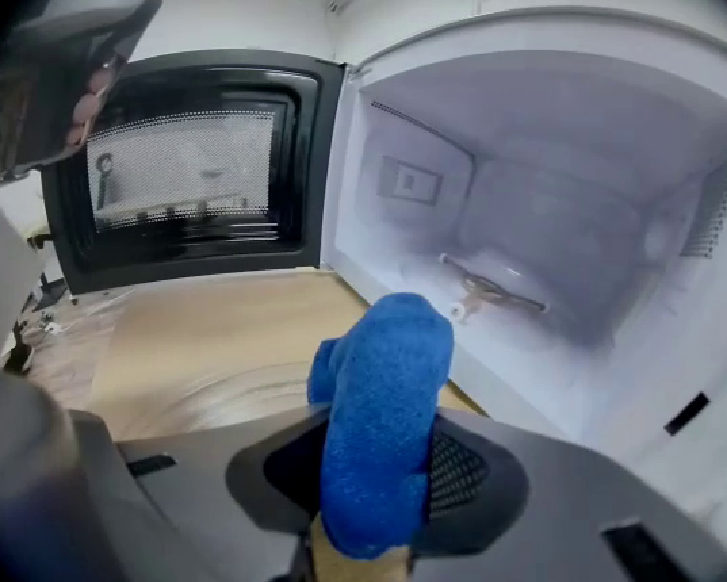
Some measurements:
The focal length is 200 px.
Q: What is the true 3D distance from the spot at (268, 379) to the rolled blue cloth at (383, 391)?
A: Around 9.4 cm.
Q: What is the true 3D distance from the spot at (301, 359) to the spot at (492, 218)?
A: Around 37.1 cm.
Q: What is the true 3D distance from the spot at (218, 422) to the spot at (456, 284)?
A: Around 25.2 cm.
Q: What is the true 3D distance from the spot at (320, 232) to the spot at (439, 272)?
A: Around 15.6 cm.
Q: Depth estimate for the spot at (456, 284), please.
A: Around 22.7 cm.
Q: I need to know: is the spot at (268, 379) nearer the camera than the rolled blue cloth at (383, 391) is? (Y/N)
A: N.
